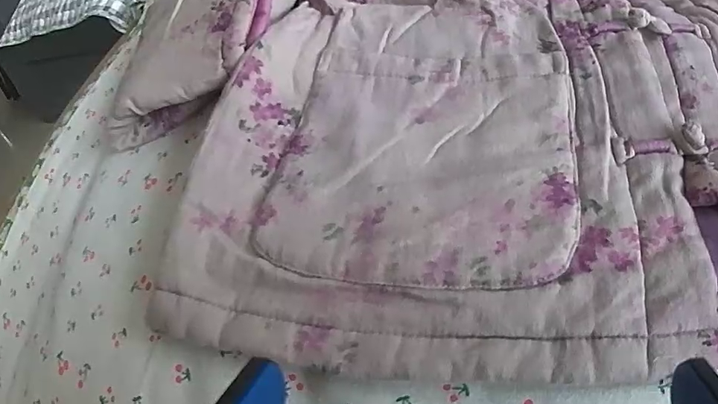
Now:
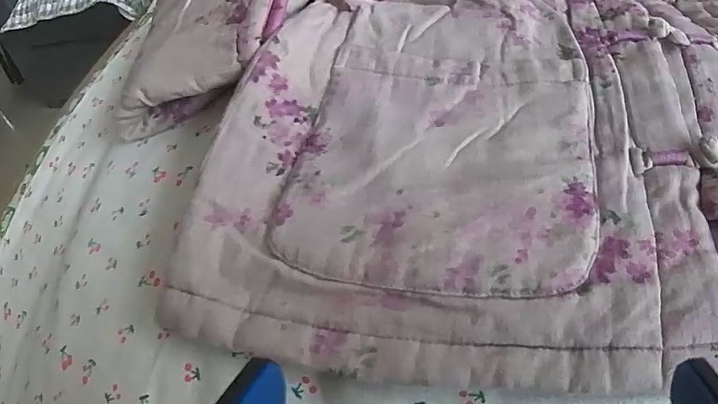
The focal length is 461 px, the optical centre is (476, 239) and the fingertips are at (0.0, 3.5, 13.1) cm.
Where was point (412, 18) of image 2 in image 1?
[393, 19]
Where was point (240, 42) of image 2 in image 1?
[224, 48]
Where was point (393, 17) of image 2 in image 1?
[375, 19]
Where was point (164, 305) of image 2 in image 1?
[154, 307]
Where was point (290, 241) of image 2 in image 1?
[274, 240]
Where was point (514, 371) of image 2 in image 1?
[495, 363]
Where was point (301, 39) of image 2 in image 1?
[284, 44]
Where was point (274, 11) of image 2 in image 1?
[257, 17]
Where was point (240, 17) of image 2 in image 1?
[225, 25]
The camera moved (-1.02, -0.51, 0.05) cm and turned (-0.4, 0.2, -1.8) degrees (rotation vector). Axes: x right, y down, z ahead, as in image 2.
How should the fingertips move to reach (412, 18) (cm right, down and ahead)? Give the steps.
In image 1: (393, 19)
Lens distortion: too large to triangulate
Estimated depth ≈ 28.1 cm
Right of the camera ≈ -4.3 cm
Down from the camera ≈ -14.7 cm
From the fingertips = (right, down, depth) − fingertips = (-4.3, -14.7, 28.1) − (0.0, 3.5, 13.1) = (-4.3, -18.2, 15.0) cm
Between the fingers? no
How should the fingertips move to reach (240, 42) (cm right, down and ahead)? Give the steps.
In image 1: (224, 48)
Lens distortion: too large to triangulate
Estimated depth ≈ 25.1 cm
Right of the camera ≈ -15.3 cm
Down from the camera ≈ -12.8 cm
From the fingertips = (right, down, depth) − fingertips = (-15.3, -12.8, 25.1) − (0.0, 3.5, 13.1) = (-15.3, -16.3, 12.0) cm
Between the fingers? no
